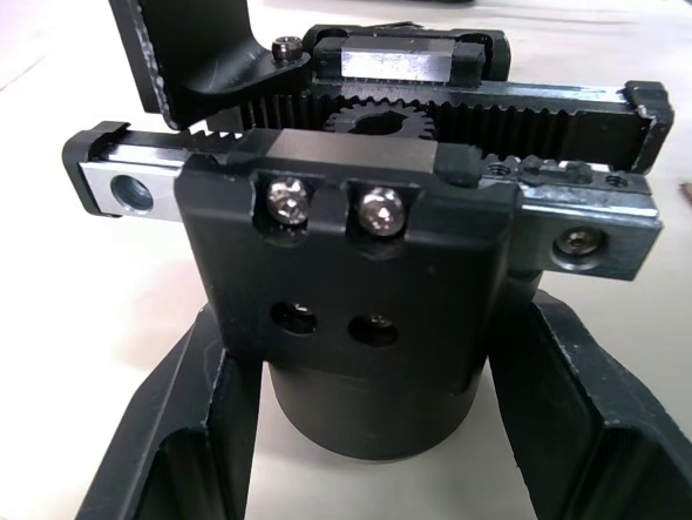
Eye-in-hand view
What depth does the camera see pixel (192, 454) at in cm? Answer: The distance from the camera to pixel (192, 454) comes out to 5.8 centimetres.
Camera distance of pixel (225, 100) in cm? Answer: Pixel (225, 100) appears at a camera distance of 6.4 centimetres.
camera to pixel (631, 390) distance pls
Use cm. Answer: The range from the camera to pixel (631, 390) is 6.0 centimetres.
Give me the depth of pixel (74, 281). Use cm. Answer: The range from the camera to pixel (74, 281) is 12.7 centimetres.
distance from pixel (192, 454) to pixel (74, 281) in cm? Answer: Pixel (74, 281) lies at a distance from pixel (192, 454) of about 9.2 centimetres.
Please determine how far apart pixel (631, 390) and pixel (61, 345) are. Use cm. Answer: The estimated distance from pixel (61, 345) to pixel (631, 390) is 11.9 centimetres.
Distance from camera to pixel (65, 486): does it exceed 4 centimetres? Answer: Yes.
